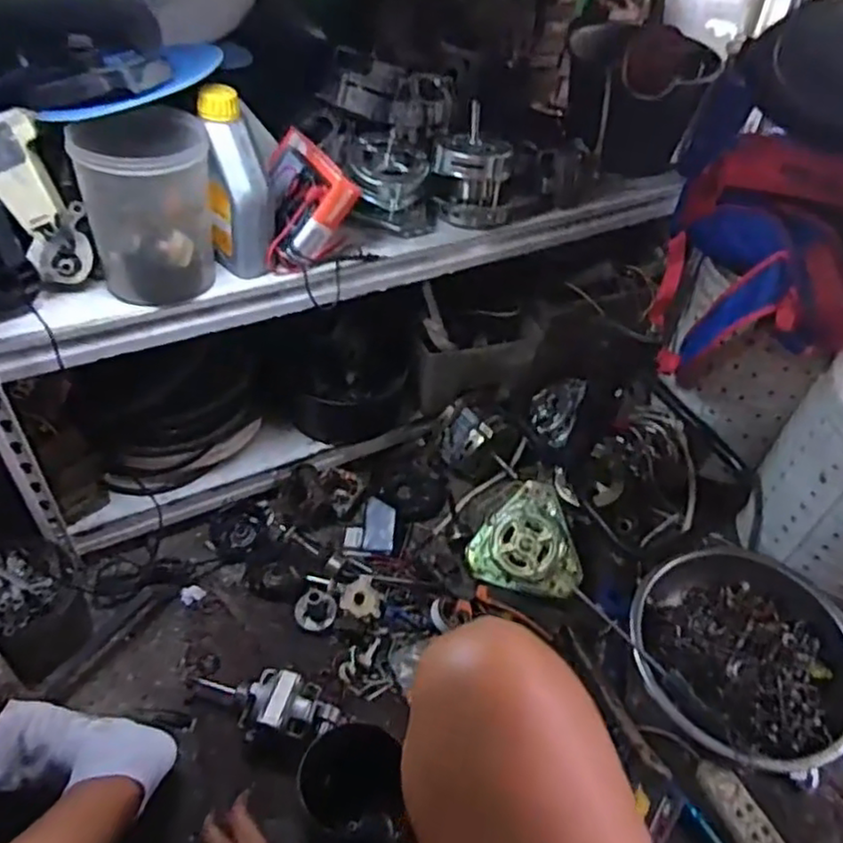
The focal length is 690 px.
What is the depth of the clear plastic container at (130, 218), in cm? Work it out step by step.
Edge pixels: (140, 108), (140, 305)
Physical size: about 22.7 cm
Apparent size = 305 - 108 = 197 px
Distance = focal length * physical size / apparent size = 690 * 22.7 / 197 = 79.5 cm
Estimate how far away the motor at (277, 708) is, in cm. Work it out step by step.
Edge pixels: (191, 680), (345, 720)
Physical size: about 20.0 cm
Apparent size = sqrt((345 - 191)^2 + (720 - 680)^2) = 159 px
Distance = focal length * physical size / apparent size = 690 * 20.0 / 159 = 86.8 cm
